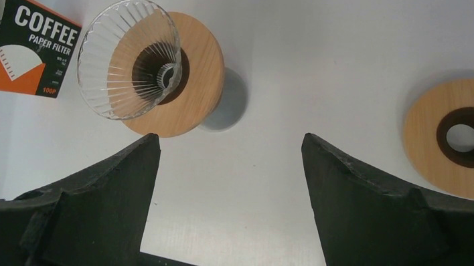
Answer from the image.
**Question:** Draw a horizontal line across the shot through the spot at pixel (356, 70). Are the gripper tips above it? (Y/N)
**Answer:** N.

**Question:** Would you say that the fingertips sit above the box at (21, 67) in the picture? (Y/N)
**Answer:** N.

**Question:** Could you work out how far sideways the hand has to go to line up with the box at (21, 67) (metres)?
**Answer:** left by 0.312

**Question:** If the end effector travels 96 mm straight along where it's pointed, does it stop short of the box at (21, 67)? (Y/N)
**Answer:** Y.

